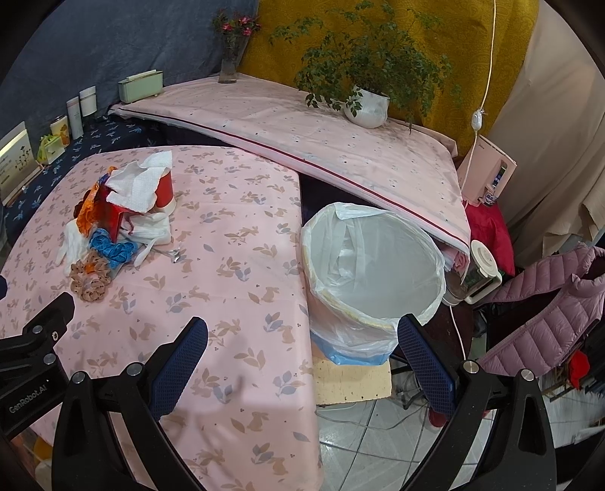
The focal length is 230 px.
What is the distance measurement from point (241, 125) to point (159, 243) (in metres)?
0.379

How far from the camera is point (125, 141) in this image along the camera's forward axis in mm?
570

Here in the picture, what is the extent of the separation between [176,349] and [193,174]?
438 mm

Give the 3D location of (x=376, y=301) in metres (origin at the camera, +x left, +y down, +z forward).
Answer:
(-0.167, 0.110, 0.517)

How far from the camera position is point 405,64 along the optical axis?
0.556 m

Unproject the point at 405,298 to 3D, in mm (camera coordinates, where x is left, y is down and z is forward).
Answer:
(-205, 90, 436)

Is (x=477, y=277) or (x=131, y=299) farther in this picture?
(x=477, y=277)

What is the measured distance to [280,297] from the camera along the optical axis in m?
0.291

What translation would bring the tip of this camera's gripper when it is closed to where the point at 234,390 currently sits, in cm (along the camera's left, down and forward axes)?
(7.4, 10.8, 8.1)

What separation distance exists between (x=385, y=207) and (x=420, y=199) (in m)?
0.096

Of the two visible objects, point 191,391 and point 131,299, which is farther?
point 131,299

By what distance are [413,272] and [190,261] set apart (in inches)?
15.56

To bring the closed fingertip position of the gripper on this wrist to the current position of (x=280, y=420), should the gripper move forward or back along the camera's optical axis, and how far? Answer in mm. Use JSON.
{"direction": "forward", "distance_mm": 68}

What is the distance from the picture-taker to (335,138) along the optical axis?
59.0 cm

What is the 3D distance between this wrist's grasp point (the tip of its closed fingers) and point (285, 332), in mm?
147

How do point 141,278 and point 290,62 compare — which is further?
point 290,62

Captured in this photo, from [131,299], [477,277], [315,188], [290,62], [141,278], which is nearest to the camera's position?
[131,299]

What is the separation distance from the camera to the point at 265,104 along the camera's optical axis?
2.268ft

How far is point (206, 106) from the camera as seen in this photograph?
0.627 m

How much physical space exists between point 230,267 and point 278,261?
0.220 ft

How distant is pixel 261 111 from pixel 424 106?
1.614 ft

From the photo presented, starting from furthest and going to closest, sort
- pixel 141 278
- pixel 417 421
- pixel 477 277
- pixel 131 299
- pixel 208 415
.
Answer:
pixel 417 421
pixel 477 277
pixel 141 278
pixel 131 299
pixel 208 415

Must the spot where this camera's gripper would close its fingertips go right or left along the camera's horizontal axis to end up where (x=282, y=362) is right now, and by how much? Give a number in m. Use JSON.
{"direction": "left", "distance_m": 0.025}

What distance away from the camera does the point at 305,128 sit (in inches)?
23.42

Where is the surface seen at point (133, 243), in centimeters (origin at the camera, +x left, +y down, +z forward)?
(24.0, -1.5, 26.7)

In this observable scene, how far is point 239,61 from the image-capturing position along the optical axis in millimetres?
933

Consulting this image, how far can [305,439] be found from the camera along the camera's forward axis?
0.188 metres
